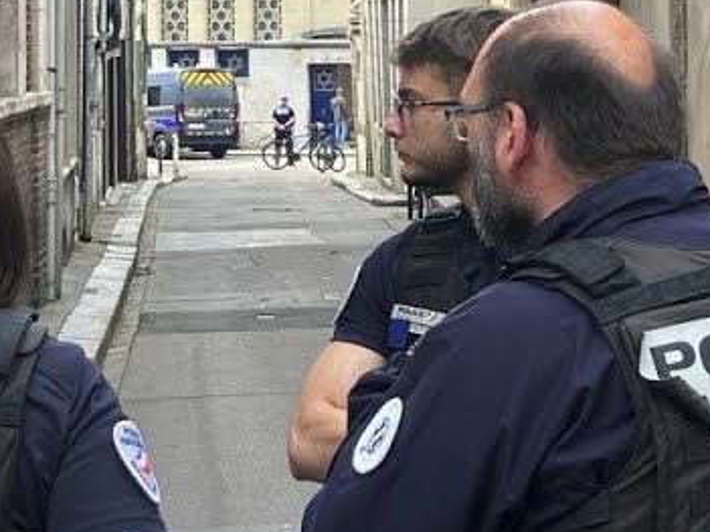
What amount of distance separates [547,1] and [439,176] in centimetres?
116

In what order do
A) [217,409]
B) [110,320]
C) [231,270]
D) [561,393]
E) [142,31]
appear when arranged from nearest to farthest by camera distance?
[561,393]
[217,409]
[110,320]
[231,270]
[142,31]

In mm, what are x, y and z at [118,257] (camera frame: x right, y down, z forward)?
(-2477, -84, 22723)

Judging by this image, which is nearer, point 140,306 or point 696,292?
point 696,292

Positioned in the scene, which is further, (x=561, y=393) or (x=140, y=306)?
(x=140, y=306)

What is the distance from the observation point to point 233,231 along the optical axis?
27.9 meters

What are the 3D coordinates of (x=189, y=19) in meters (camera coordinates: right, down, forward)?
(-5.11, -7.61, 66.92)

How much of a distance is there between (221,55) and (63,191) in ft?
150

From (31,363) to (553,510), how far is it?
2.19ft

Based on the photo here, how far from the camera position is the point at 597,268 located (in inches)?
104

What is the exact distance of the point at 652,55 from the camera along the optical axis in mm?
2869

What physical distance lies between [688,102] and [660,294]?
15.8m

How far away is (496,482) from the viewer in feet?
8.45

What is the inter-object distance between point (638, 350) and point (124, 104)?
38194 mm

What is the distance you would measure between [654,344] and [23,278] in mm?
819

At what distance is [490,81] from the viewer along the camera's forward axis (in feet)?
9.42

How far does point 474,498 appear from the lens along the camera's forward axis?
8.46ft

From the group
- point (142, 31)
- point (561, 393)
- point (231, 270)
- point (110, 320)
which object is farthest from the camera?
point (142, 31)

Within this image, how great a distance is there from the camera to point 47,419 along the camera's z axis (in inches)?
105

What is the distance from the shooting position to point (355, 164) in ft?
168

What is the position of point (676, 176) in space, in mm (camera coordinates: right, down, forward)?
(413, -115, 2820)

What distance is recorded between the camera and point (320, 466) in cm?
401

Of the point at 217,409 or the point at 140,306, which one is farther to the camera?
the point at 140,306
